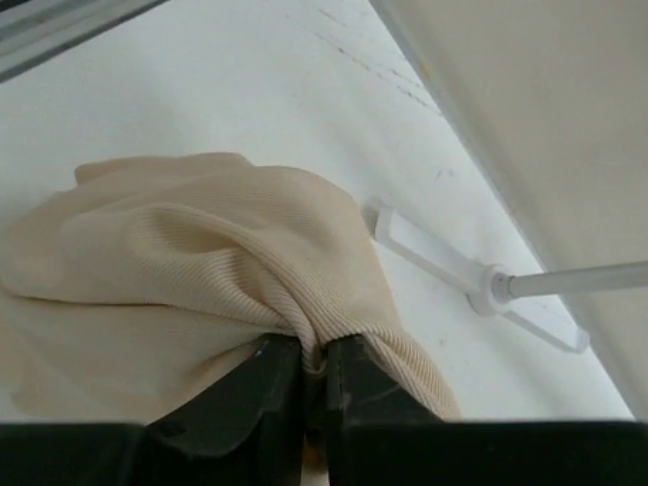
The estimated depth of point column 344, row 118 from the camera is 22.5 inches.
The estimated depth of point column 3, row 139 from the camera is 15.4 inches.
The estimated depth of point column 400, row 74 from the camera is 24.9 inches.
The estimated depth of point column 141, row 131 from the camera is 17.6 inches.
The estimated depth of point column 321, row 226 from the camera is 6.1 inches.
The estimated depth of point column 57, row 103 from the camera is 16.4 inches.
